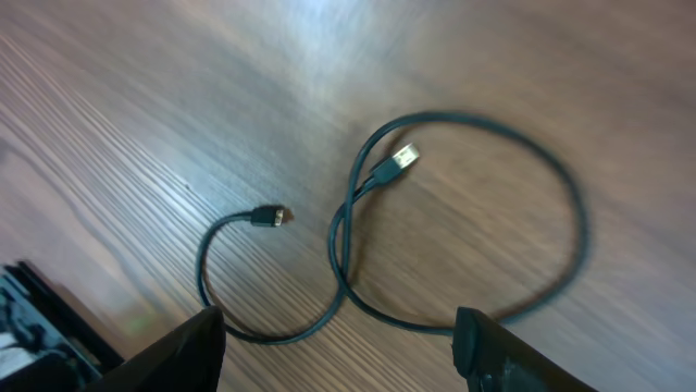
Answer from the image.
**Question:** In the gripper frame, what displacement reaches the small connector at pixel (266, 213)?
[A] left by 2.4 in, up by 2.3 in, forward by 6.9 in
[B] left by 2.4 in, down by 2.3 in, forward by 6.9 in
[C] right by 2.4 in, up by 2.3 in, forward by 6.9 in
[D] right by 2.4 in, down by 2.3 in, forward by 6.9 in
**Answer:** B

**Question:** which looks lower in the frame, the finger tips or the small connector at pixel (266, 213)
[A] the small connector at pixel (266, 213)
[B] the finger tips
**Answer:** B

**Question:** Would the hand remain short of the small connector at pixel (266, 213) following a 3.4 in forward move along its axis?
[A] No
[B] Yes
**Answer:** B

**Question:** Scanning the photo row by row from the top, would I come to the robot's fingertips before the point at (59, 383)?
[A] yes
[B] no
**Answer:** A

